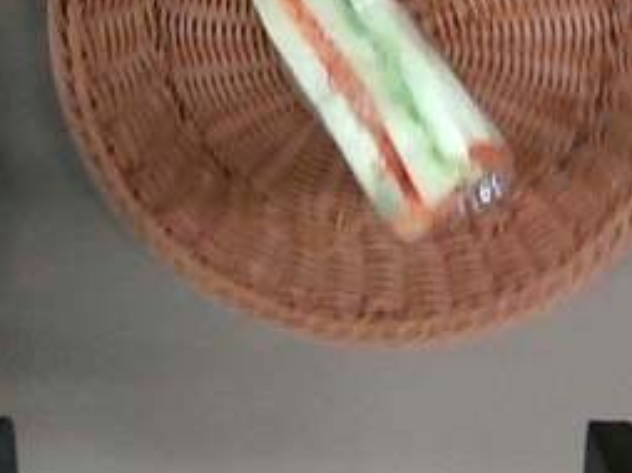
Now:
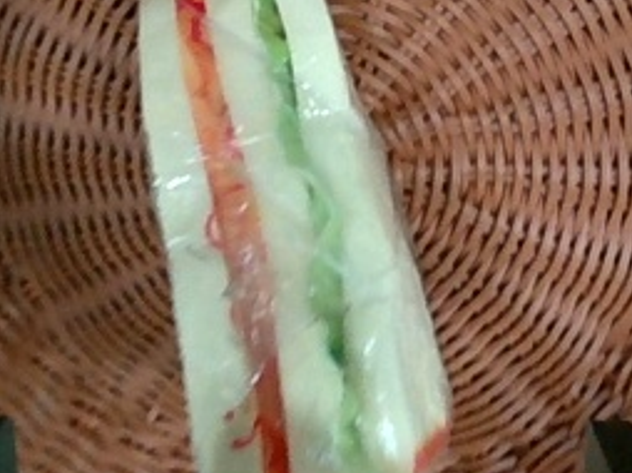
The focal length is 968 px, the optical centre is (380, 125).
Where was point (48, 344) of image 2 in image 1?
[263, 203]
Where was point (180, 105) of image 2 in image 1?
[289, 28]
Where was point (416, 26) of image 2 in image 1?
out of view
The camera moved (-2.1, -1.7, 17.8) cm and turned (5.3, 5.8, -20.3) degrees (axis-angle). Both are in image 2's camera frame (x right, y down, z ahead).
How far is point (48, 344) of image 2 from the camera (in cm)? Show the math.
Same point in image 1: (263, 203)
Lens distortion: small
Corrected for the turn = (263, 203) rotated by (-5.3, -5.8, 20.3) degrees = (126, 230)
Shift in y = 230 - 344 = -114 px
Pixels from centre = 230 - 125 = 105 px
Depth = (focal length × move down - pixels from centre × move ahead) / shift = (968 × (-1.7) - 105 × 17.8) / (-114) = (-1645.6 - 1869) / (-114) = -3514.6 / (-114) = 30.8 cm
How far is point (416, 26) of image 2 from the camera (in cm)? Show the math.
Same point in image 1: out of view, so can't triangulate
Estimated depth ≈ 27.3 cm
